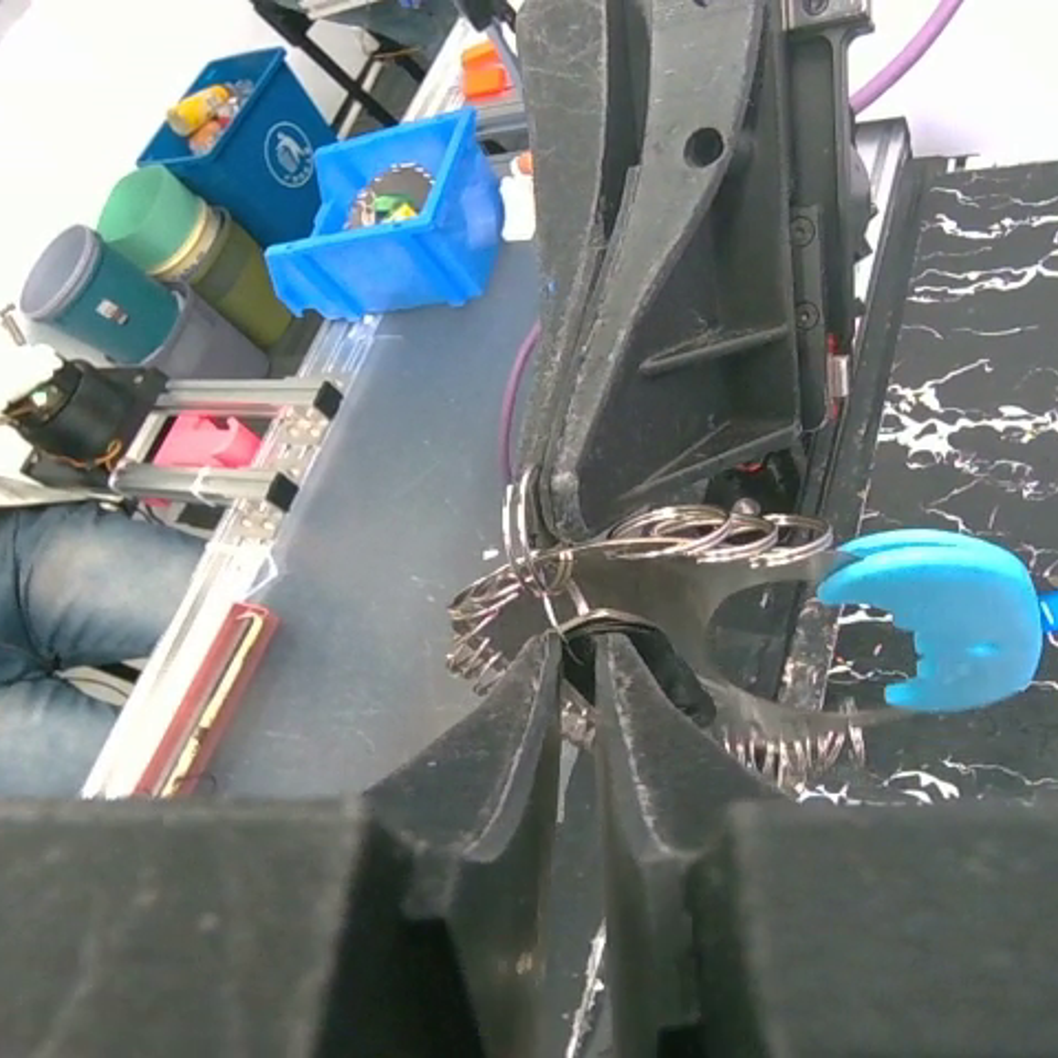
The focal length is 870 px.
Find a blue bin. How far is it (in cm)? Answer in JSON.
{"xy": [433, 258], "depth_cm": 81.3}
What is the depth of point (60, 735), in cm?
83.6
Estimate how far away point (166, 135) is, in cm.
224.2
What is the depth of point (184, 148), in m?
2.242
